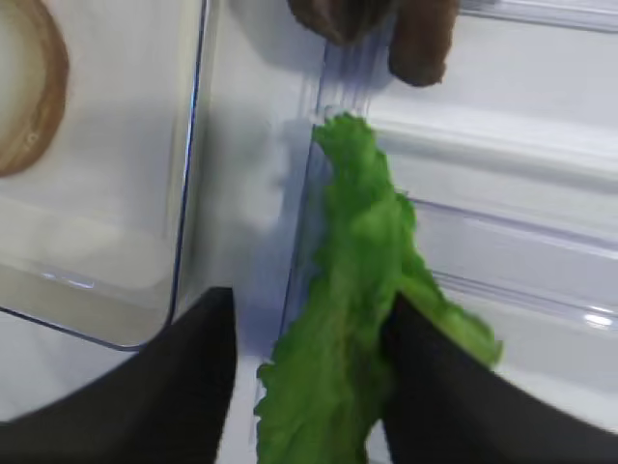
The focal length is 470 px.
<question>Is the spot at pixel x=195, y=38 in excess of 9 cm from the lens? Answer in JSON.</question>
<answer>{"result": true}</answer>
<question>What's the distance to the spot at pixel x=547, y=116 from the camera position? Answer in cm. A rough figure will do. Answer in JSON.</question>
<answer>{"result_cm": 18}</answer>
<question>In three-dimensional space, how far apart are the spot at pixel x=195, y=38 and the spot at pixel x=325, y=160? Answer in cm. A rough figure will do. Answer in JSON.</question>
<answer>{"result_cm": 8}</answer>
